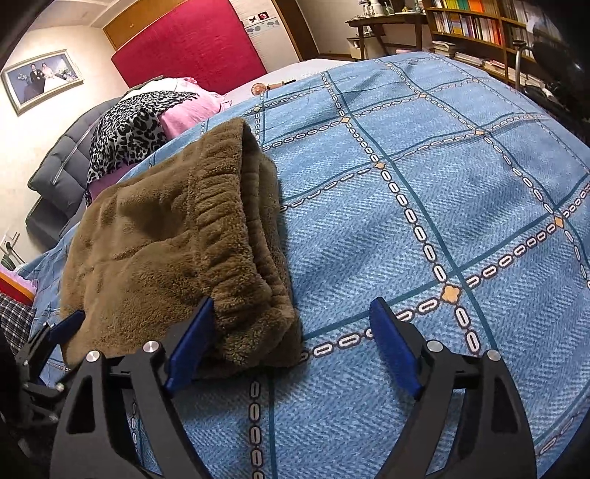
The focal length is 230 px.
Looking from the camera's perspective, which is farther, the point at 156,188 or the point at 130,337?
the point at 156,188

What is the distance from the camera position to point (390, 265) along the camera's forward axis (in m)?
0.131

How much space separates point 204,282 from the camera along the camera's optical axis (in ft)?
0.362

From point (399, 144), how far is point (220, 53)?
3218 mm

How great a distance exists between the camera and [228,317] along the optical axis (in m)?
0.104

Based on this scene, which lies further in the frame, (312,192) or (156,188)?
(312,192)

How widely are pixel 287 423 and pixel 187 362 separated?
0.228ft

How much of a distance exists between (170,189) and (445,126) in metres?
0.270

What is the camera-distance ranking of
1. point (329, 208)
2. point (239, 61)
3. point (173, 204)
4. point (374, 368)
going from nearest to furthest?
1. point (374, 368)
2. point (173, 204)
3. point (329, 208)
4. point (239, 61)

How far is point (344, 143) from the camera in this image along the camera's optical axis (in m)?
0.226

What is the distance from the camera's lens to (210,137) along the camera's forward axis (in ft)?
0.524

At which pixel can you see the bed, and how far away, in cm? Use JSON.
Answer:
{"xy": [423, 206], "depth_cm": 14.3}

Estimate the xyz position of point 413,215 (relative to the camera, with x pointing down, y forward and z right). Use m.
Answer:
(-0.019, 0.143, 0.085)

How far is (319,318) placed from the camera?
0.130 meters

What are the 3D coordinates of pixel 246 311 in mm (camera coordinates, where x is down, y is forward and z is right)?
(34, 105, -22)

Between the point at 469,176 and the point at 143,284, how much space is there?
248mm

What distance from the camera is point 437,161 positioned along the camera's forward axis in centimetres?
15.9

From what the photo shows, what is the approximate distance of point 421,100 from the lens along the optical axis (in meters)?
0.222
